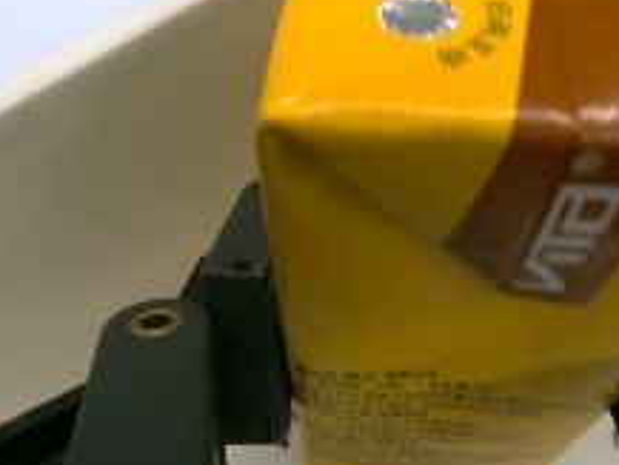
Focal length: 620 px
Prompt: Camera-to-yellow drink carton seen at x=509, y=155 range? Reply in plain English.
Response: That's 0.043 meters.

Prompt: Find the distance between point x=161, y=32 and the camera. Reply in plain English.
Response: About 0.089 meters from the camera.

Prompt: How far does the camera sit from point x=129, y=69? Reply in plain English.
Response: Maybe 0.089 meters.

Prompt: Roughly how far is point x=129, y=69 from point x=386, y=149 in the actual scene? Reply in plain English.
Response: Somewhere around 0.057 meters.

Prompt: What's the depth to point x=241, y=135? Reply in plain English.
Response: About 0.115 meters from the camera.

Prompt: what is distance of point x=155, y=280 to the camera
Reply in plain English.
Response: Roughly 0.127 meters from the viewpoint.

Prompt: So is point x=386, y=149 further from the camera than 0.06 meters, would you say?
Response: No

